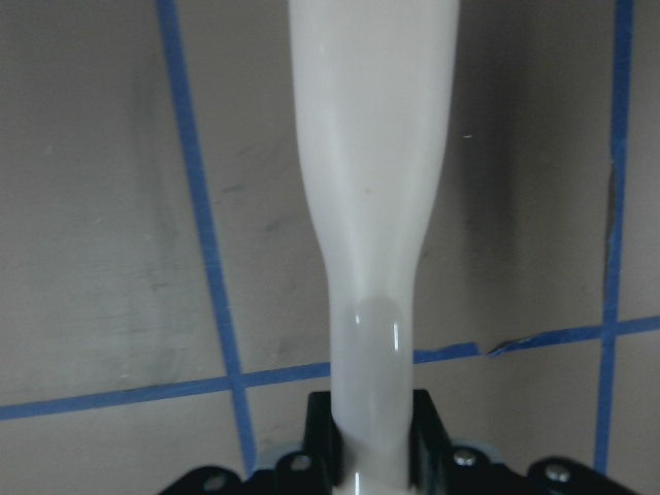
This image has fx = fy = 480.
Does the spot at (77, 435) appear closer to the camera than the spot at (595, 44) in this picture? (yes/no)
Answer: No
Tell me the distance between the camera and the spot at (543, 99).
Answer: 259 millimetres
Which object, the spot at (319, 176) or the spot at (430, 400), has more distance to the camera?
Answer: The spot at (430, 400)
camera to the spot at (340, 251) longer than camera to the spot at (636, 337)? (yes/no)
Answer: No
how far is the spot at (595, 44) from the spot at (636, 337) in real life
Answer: 182 millimetres
